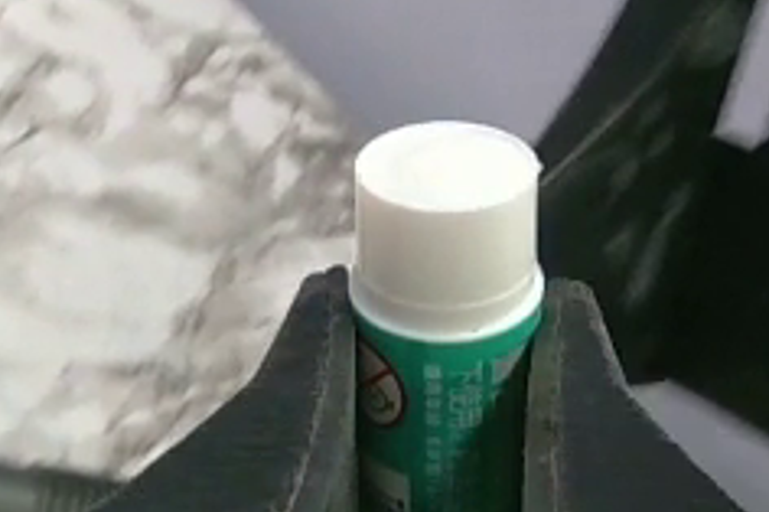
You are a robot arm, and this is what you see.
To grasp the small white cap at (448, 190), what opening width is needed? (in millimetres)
Roughly 17 millimetres

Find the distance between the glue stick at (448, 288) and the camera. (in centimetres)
Roughly 12.1 centimetres

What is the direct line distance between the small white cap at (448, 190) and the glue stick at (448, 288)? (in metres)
Roughly 0.009 metres

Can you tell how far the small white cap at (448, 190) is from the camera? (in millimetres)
Roughly 120 millimetres

